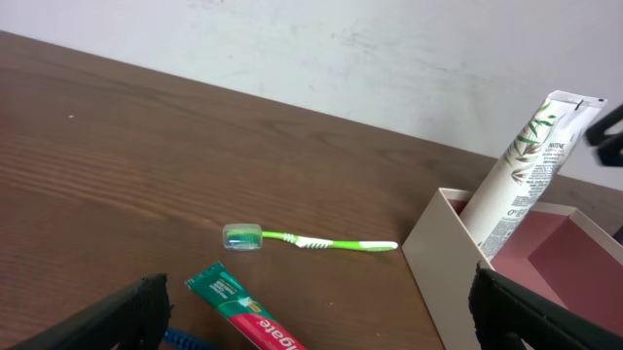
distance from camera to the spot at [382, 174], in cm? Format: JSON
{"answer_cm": 49.3}
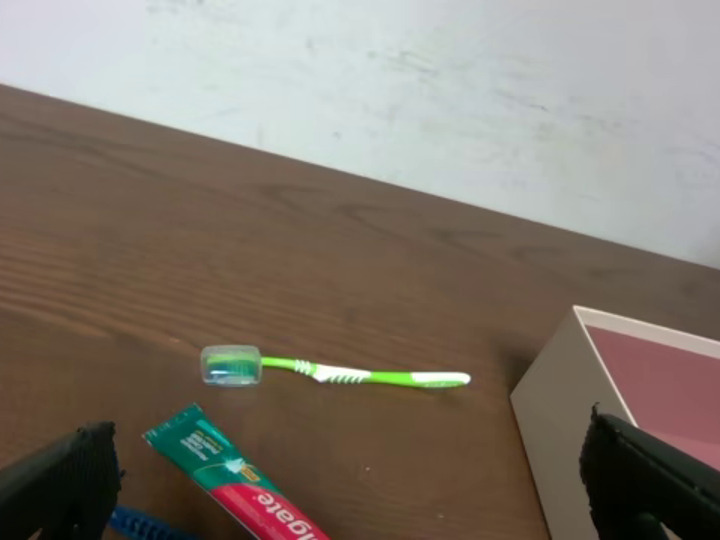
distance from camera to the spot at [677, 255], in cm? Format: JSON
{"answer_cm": 70.2}
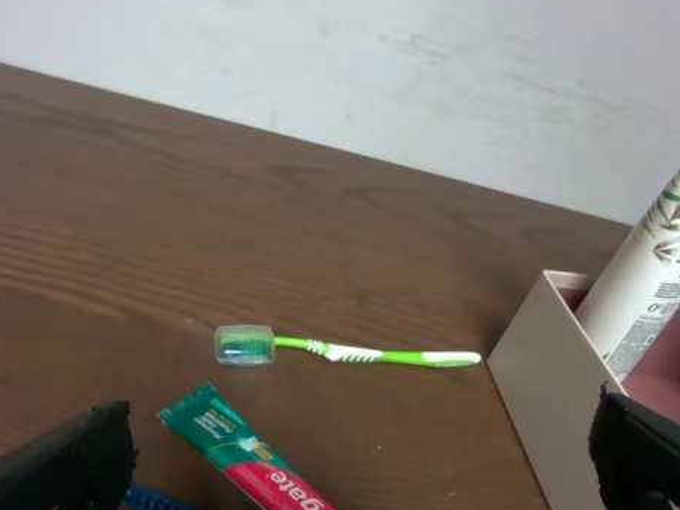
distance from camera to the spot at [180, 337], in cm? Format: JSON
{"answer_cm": 31.5}
